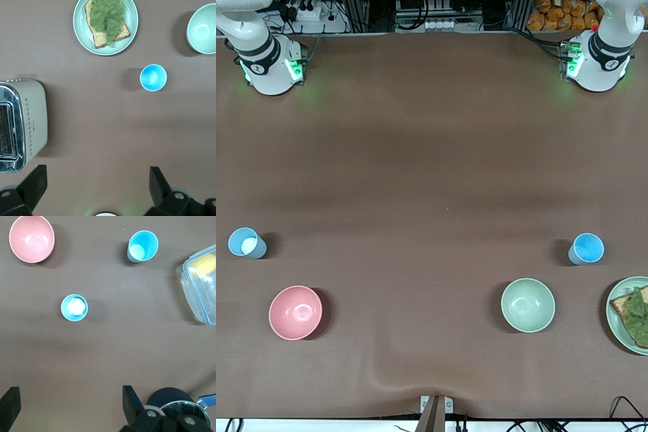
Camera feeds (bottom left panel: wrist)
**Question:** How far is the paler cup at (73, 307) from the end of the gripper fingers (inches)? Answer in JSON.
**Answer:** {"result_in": 15.9}

